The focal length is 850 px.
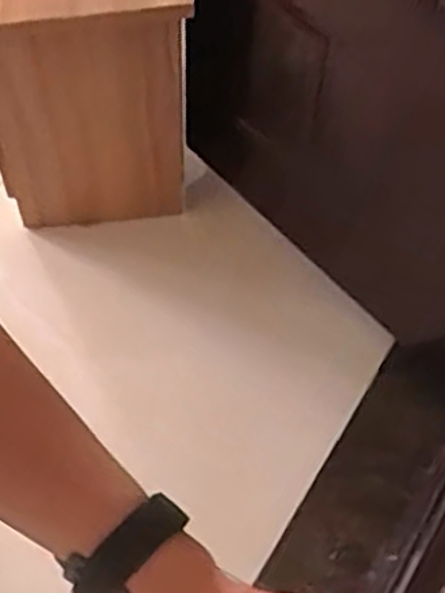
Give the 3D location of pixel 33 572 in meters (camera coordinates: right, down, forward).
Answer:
(-0.274, 0.399, 1.177)

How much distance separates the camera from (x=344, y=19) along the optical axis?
1159mm

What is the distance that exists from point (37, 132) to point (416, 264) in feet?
2.151

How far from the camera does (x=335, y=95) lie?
4.167ft

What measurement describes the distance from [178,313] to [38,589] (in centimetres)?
57.8

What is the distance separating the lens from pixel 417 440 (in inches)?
55.42

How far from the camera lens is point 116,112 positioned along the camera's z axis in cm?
142.3

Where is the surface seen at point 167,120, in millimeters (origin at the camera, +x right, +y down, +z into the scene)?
(-94, -293, 1458)

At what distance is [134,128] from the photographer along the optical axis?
1.454 m

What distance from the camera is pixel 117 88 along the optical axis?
4.527 feet

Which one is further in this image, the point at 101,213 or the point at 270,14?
the point at 101,213

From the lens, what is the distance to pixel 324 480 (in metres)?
1.411

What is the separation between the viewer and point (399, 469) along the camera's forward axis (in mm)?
1389

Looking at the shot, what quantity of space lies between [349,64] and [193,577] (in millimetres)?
945

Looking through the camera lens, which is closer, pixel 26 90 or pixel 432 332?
pixel 26 90

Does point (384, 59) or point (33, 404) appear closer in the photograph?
point (33, 404)

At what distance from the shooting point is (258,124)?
1.430 meters

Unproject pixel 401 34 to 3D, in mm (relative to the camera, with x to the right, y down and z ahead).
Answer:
(216, -319, 1109)

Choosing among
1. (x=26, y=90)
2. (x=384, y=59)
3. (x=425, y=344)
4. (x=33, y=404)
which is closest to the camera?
(x=33, y=404)

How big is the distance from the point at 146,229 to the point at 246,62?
374 millimetres

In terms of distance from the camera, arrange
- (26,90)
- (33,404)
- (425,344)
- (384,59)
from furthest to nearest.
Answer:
(425,344) → (26,90) → (384,59) → (33,404)

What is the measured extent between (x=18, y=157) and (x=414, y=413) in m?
0.789

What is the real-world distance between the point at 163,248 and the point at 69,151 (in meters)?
0.253
